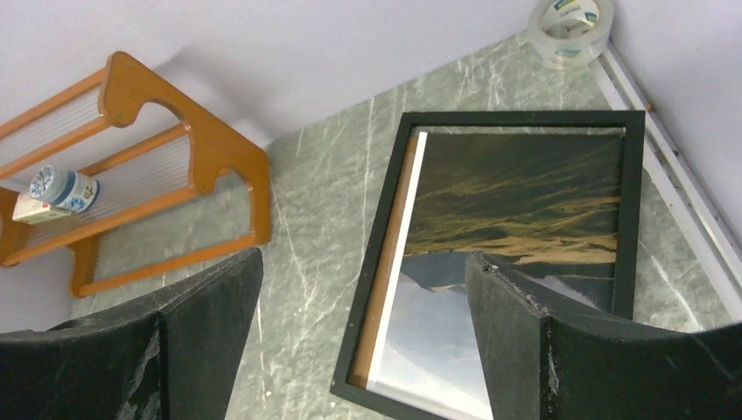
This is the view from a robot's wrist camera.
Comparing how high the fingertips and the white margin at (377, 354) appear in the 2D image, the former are higher.
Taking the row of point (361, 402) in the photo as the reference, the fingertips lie above it.
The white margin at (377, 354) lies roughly 416mm from the fingertips.
